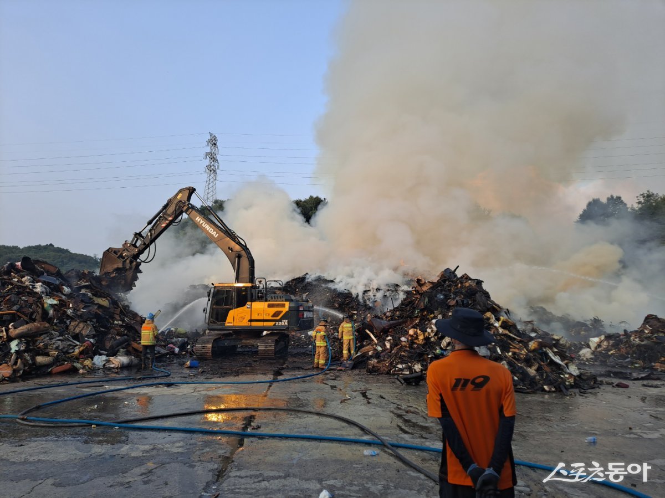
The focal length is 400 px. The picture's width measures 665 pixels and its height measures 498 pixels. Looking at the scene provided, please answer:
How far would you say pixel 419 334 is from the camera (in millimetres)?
10648

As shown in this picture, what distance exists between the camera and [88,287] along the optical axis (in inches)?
591

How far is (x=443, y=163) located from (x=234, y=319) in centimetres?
1814

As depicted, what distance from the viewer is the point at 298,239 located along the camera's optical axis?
28.1m

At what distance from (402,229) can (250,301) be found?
1321 centimetres

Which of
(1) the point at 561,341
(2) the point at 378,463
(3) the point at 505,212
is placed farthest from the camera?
(3) the point at 505,212

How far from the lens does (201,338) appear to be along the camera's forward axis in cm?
1298

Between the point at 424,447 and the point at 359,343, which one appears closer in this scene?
the point at 424,447

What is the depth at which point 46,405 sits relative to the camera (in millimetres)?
7008

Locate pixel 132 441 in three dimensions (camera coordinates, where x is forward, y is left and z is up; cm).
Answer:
(533, 266, -255)

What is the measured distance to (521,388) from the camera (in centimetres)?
860

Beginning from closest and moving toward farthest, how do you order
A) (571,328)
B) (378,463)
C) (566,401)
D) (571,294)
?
(378,463)
(566,401)
(571,328)
(571,294)

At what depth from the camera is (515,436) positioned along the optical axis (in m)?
5.63

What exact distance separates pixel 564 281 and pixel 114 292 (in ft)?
74.0

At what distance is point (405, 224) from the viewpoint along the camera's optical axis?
81.0 ft

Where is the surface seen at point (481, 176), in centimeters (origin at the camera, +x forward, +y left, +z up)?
(2667, -988, 482)

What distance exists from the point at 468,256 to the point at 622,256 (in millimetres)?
10025

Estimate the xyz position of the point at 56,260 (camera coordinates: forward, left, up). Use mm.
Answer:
(53906, 37063, -1561)

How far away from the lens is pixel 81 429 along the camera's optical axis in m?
5.83

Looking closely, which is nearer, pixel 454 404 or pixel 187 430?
pixel 454 404

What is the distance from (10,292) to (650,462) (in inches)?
628

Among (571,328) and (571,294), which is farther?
(571,294)

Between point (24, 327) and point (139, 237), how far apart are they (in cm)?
534
